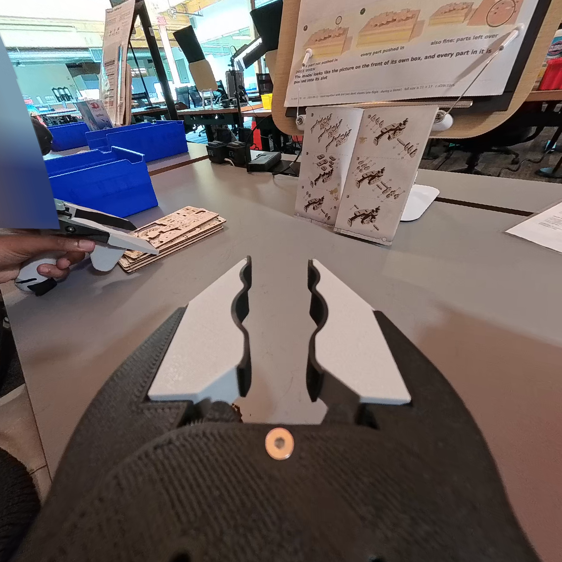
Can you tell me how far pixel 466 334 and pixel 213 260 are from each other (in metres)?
0.306

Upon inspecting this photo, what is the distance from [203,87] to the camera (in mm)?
2368

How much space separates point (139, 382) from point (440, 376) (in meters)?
0.086

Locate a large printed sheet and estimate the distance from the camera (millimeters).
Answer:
[410, 54], 287 millimeters

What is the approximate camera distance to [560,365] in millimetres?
186

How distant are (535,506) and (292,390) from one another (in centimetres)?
14.8

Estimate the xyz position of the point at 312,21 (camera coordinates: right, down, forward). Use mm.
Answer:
(45, -378, 343)

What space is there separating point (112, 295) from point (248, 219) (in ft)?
0.809

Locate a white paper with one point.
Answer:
(538, 228)

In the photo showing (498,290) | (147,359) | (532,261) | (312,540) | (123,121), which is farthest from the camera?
(123,121)

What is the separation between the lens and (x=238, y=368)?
0.229 feet

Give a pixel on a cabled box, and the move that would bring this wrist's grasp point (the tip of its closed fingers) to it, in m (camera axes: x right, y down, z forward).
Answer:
(240, 155), offset (-0.123, -0.368, 0.564)

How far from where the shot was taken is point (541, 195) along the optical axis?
408 mm

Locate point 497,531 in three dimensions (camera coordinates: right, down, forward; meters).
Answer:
(0.038, 0.044, 0.042)

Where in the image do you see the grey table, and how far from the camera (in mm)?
(426, 273), 282 mm

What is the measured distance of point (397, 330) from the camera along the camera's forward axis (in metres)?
0.083

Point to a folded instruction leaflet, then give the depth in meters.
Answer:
[359,173], 0.332 meters

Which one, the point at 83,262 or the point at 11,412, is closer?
the point at 11,412

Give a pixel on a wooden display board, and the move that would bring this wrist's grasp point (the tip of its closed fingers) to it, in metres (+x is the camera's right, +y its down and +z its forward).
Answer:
[486, 115], offset (0.238, -0.177, 0.120)

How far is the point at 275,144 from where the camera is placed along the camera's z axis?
8.228ft

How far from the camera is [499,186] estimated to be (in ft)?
1.481

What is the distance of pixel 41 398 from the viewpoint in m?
0.204

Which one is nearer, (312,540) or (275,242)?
(312,540)
